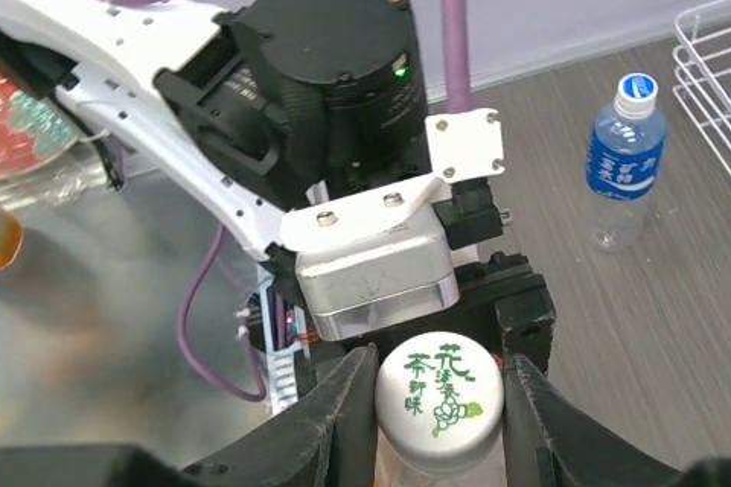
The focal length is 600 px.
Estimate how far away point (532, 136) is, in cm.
71.0
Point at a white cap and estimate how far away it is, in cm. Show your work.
Location: (440, 382)
Edges: (439, 332), (439, 474)
Size in the image = 474 - 332 = 142 px
True size ≈ 3.1 cm
Distance = focal length × true size / size in the image = 600 × 3.1 / 142 = 13.1 cm
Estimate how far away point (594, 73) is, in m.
0.738
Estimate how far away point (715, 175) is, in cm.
65.4
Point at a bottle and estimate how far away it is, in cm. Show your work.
Location: (626, 143)
Edges: (588, 154), (657, 169)
Size in the image = √((657 - 588)² + (169 - 154)²) = 71 px
True size ≈ 6.0 cm
Distance = focal length × true size / size in the image = 600 × 6.0 / 71 = 50.7 cm
